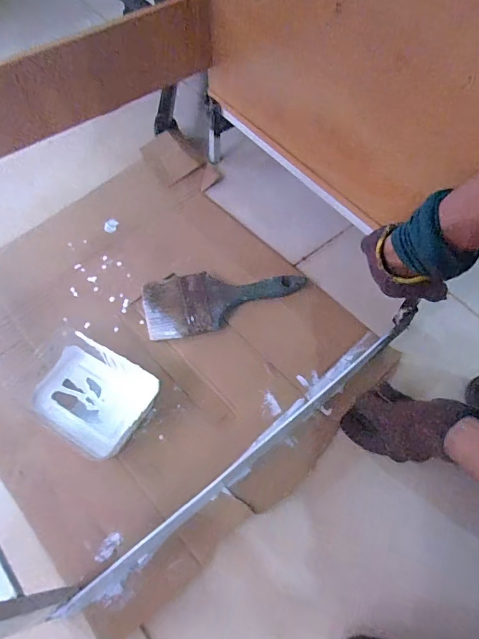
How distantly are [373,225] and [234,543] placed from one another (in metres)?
0.418

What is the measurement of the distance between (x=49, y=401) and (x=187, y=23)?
52.7cm

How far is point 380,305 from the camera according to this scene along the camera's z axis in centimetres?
60.1

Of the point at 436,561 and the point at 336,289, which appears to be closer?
the point at 436,561

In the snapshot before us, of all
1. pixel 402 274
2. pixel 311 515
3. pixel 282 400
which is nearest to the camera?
pixel 402 274

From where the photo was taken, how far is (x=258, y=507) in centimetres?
49.0

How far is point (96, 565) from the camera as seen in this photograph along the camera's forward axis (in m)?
0.460

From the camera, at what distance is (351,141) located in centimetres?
48.9

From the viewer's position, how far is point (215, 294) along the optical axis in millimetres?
608

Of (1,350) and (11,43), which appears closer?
(1,350)

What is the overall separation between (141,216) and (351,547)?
22.66 inches

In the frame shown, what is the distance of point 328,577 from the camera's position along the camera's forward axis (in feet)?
1.496

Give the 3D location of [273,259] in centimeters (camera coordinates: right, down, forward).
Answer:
(5.5, -9.5, 66.3)

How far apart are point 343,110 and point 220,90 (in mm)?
249

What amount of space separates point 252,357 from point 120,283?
239mm

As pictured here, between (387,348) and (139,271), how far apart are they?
39.3 cm

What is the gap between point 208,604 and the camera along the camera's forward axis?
1.462 feet

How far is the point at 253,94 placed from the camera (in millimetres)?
592

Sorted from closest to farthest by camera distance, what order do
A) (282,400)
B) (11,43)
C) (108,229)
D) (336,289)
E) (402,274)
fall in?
(402,274), (282,400), (336,289), (108,229), (11,43)

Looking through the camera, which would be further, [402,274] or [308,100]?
[308,100]

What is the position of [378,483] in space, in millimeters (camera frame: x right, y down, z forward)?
(171, 201, 508)

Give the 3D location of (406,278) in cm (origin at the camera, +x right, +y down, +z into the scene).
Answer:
(17.9, -4.4, 44.3)

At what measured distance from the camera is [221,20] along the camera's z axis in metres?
0.555
